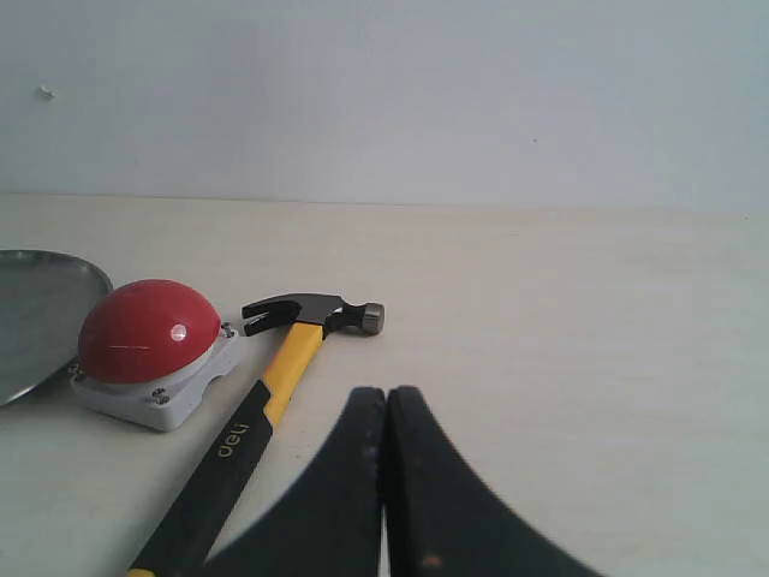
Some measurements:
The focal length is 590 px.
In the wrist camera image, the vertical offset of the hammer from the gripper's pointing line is 14.5 cm down.
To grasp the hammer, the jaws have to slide left.
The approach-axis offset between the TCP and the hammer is 11.0 cm.
